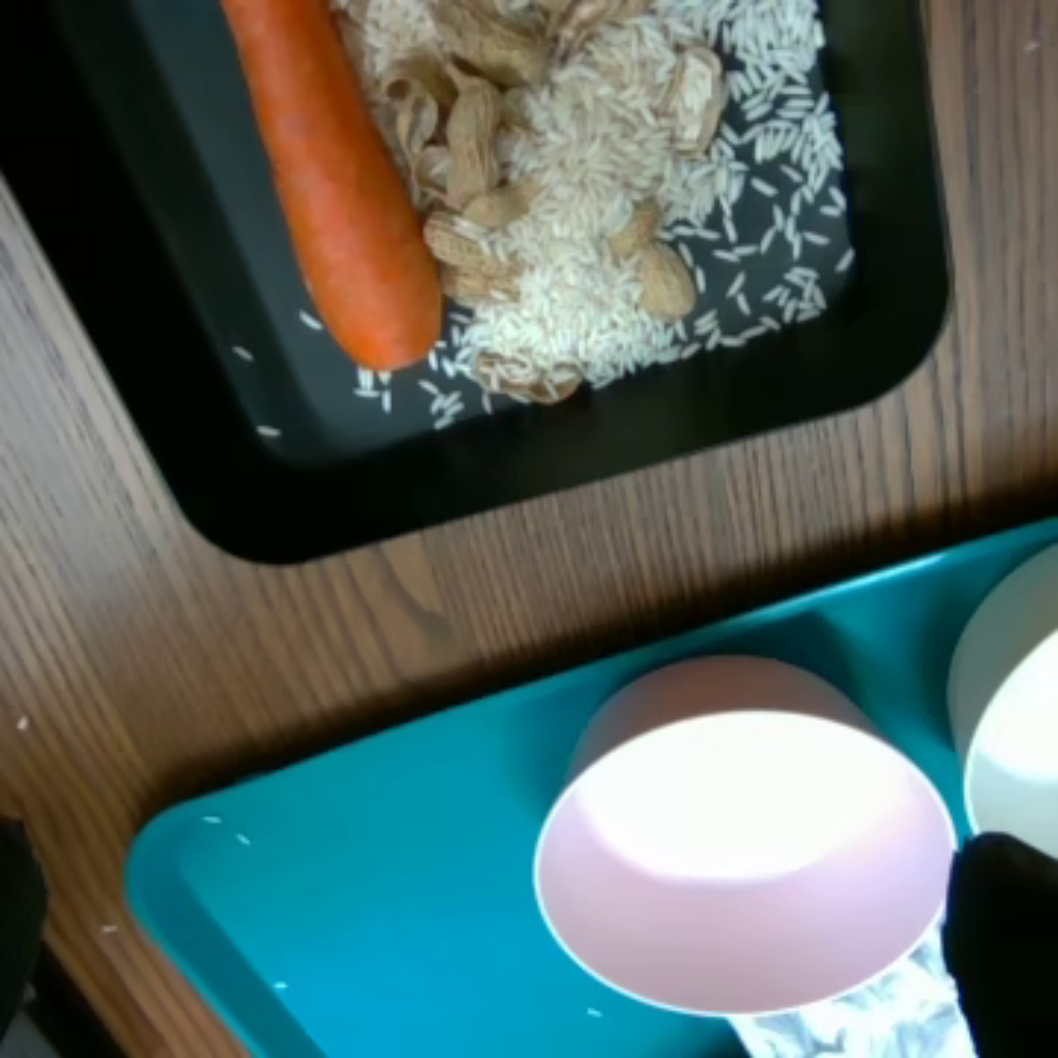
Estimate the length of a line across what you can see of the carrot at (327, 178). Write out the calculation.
Actual size ≈ 2.6 cm
Edge pixels: (280, 195), (388, 157)
Apparent size = √((388 − 280)² + (195 − 157)²) = 114 px
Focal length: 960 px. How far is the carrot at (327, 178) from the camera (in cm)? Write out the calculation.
Depth = focal length × actual size ÷ apparent size = 960 × 2.6 ÷ 114 = 21.9 cm
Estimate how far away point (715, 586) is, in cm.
28.7
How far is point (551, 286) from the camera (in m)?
0.23
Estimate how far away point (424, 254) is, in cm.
22.5
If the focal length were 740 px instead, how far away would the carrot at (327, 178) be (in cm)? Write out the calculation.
Depth = focal length × actual size ÷ apparent size = 740 × 2.6 ÷ 114 = 16.9 cm
